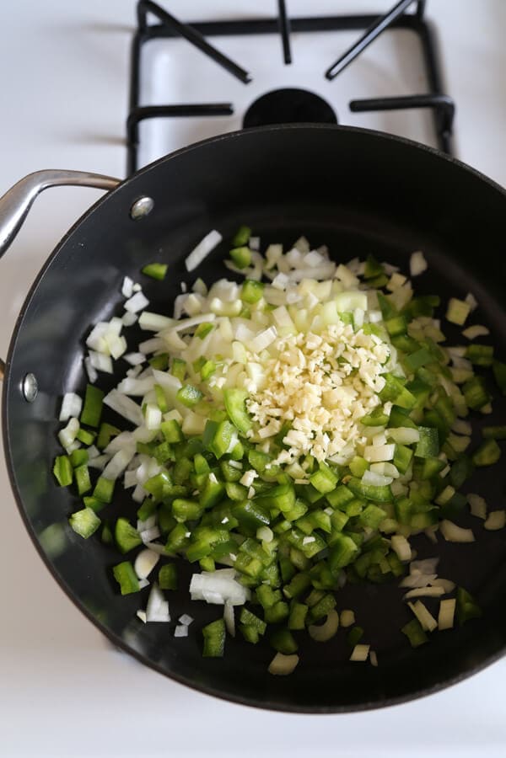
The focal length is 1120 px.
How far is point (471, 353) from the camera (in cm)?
89.5
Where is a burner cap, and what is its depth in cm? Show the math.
Pixel: (288, 109)
Endpoints: (245, 112), (331, 108)
Apparent span = √((331 − 245)² + (112 − 108)²) = 86 px
Real span ≈ 7.0 cm
Distance from the camera = focal length × real span ÷ apparent span = 1120 × 7.0 ÷ 86 = 91.2 cm
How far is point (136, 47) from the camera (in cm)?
96.6
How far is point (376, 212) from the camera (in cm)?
94.4
